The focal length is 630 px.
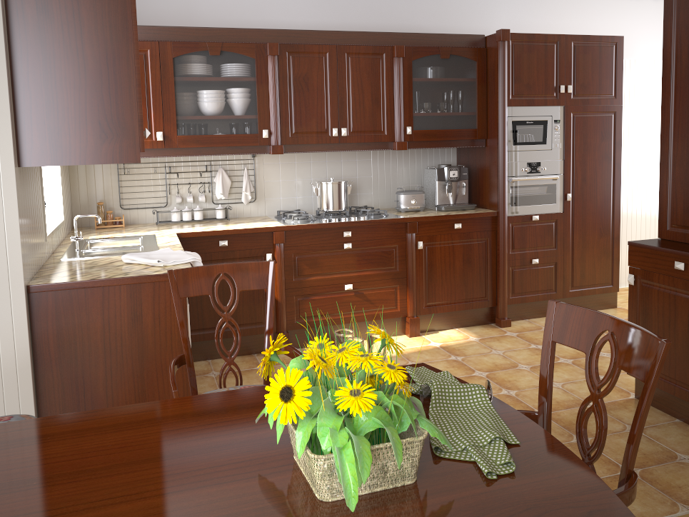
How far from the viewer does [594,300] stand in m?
4.80

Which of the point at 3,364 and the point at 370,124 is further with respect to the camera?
the point at 370,124

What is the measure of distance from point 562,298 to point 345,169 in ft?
6.11

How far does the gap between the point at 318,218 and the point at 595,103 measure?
2.18 m

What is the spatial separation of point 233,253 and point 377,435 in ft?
9.33

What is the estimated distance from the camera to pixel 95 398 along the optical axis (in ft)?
8.30

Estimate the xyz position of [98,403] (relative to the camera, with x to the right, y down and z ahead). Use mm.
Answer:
(-974, 572, 2535)

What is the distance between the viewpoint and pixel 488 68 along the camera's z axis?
4313mm

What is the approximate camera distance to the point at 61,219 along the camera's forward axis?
358 cm

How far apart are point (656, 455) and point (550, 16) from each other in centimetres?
357

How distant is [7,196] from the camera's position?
2240 millimetres

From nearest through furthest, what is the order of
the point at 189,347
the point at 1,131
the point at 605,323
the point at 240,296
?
the point at 605,323 < the point at 189,347 < the point at 1,131 < the point at 240,296

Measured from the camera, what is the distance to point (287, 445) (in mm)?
1200

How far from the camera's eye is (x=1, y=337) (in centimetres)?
228

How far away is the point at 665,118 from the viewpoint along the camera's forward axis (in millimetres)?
2991

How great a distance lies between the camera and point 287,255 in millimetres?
3974

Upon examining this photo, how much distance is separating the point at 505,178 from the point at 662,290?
158 cm

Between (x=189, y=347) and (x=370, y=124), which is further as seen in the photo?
(x=370, y=124)

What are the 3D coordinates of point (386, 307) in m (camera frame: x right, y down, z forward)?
(0.28, 0.32, 4.25)

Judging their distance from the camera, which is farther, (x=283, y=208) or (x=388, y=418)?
(x=283, y=208)

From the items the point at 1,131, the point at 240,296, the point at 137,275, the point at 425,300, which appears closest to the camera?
the point at 1,131

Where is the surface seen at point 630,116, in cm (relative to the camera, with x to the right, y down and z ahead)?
(243, -121, 531)

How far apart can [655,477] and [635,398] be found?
0.78 meters
